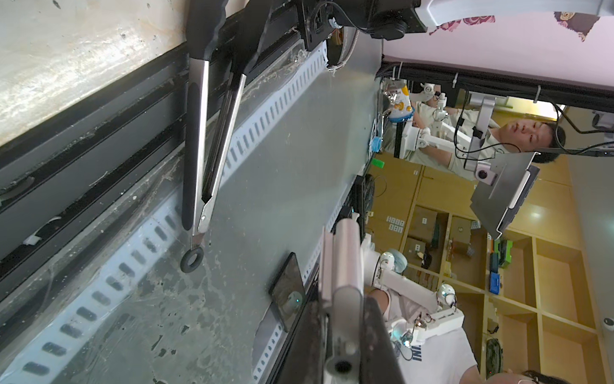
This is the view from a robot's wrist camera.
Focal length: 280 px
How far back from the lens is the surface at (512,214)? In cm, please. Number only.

58.9

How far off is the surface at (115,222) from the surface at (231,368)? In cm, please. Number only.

30.4

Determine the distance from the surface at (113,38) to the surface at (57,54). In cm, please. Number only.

3.1

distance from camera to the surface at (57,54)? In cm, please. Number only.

16.6

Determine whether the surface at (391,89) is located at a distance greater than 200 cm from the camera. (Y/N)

N

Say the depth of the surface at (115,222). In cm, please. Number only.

22.4

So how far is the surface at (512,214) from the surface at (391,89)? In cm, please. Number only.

46.4

